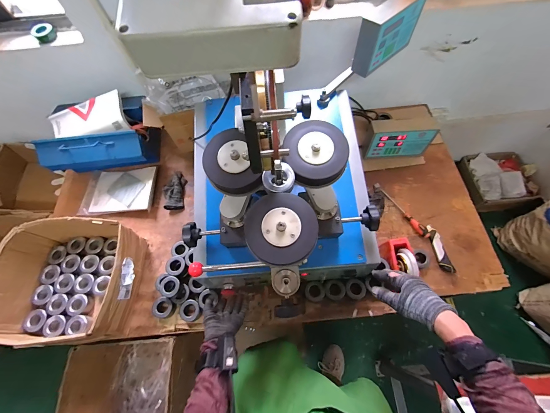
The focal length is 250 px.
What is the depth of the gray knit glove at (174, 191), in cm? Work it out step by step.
Edge pixels: (176, 171), (172, 210)
Actual size across the line of sight ≈ 15.1 cm
Apparent size = √((176 − 172)² + (210 − 171)²) = 39 px
Distance from the camera = focal length × actual size / apparent size = 250 × 15.1 / 39 = 96.8 cm
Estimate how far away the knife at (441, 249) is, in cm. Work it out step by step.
Edge pixels: (428, 225), (450, 273)
Actual size across the line of sight ≈ 17.4 cm
Apparent size = √((450 − 428)² + (273 − 225)²) = 53 px
Distance from the camera = focal length × actual size / apparent size = 250 × 17.4 / 53 = 82.1 cm
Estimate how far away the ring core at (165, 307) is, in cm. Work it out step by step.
Edge pixels: (152, 307), (176, 307)
Actual size across the line of sight ≈ 7.4 cm
Apparent size = 176 − 152 = 24 px
Distance from the camera = focal length × actual size / apparent size = 250 × 7.4 / 24 = 77.1 cm
